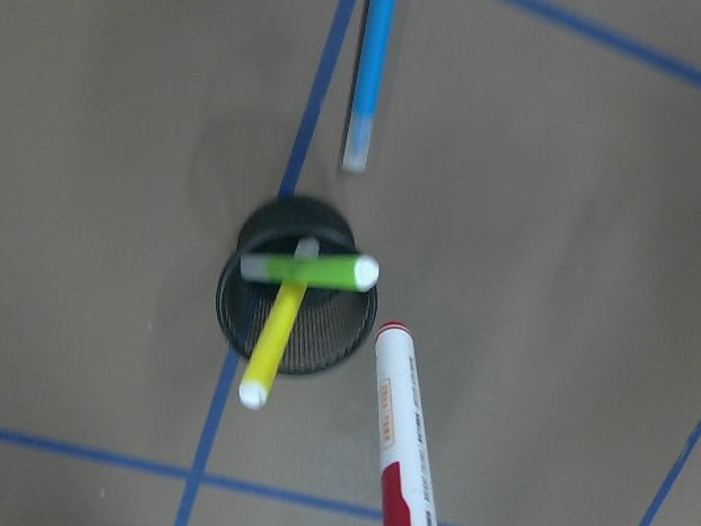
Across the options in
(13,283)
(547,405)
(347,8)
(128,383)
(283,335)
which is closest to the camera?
(283,335)

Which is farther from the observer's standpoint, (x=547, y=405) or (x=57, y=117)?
(x=547, y=405)

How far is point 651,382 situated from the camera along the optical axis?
1.636 ft

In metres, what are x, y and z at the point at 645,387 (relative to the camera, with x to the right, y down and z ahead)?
(0.245, 0.103, 0.499)

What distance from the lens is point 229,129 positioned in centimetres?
40.8

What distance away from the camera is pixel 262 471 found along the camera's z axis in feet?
1.594

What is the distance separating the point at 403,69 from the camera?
16.02 inches

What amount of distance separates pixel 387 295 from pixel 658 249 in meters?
0.213

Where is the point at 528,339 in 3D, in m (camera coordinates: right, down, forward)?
(0.140, 0.061, 0.476)

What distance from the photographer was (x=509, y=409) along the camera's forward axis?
19.37 inches

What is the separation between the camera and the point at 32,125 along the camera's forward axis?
1.298 ft

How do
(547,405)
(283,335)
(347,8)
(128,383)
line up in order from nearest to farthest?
(283,335), (347,8), (128,383), (547,405)

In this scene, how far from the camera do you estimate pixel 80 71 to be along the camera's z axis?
38.9cm

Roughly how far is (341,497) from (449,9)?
1.246 feet

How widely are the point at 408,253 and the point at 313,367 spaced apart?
12.4 cm

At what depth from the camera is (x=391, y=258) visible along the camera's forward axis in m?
0.445

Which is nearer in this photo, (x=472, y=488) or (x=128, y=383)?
(x=128, y=383)

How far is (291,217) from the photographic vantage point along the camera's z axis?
393 mm

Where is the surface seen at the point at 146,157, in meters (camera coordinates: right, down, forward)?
(-0.134, -0.070, 0.408)

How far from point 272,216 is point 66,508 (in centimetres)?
28.7

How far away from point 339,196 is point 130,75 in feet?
0.507

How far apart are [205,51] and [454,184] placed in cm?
18.8

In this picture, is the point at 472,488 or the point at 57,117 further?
the point at 472,488
